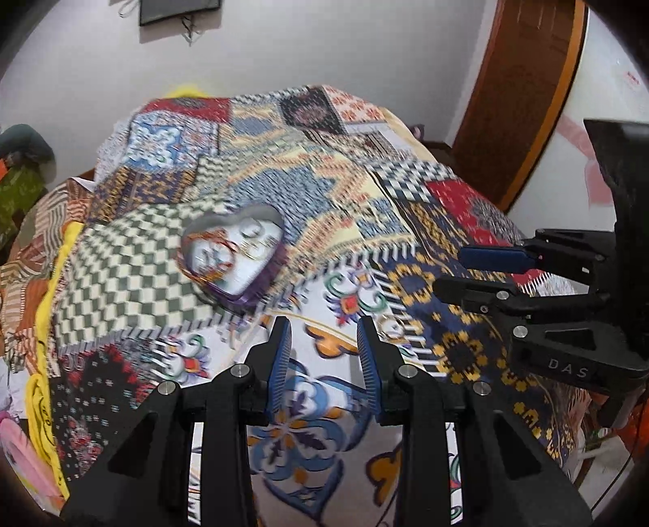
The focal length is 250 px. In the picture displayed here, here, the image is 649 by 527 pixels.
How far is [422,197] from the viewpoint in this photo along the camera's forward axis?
11.74 inches

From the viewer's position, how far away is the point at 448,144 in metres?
1.91

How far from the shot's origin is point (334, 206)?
25.8 cm

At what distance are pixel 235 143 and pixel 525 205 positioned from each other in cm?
127.6

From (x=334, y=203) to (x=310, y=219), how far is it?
0.03 metres

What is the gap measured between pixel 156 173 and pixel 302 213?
305 mm

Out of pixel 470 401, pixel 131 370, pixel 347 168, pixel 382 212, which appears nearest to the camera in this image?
pixel 470 401

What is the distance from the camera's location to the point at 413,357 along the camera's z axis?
0.498 feet

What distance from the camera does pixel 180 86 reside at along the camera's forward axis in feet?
2.85

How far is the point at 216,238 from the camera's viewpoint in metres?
0.22

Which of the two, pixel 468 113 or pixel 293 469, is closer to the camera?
pixel 293 469

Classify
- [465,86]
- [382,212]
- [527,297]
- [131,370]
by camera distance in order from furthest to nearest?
[465,86] → [382,212] → [131,370] → [527,297]

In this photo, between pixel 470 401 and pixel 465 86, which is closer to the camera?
pixel 470 401

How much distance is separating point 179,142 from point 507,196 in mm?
1382

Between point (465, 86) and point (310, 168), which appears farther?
point (465, 86)

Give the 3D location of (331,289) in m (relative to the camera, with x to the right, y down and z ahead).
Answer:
(0.004, 0.021, 0.185)

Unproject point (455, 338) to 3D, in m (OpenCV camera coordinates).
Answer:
(0.096, 0.057, 0.159)

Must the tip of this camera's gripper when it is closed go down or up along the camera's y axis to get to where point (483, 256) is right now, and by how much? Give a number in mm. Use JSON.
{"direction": "up", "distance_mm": 38}

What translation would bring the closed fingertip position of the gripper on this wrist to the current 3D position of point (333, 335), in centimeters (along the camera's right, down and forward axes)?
(0.5, 1.5, 3.1)

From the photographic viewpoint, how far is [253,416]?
0.214ft

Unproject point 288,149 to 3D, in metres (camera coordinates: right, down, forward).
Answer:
(-0.058, -0.174, 0.358)

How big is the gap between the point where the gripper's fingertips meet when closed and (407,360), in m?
0.07

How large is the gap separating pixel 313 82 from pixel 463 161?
54.57 inches

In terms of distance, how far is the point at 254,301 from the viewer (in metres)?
0.20

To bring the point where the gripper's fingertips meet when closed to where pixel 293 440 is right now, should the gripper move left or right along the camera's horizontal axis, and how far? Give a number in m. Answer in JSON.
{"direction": "left", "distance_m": 0.018}

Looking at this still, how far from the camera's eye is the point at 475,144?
158.3 cm

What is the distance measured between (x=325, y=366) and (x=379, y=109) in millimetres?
709
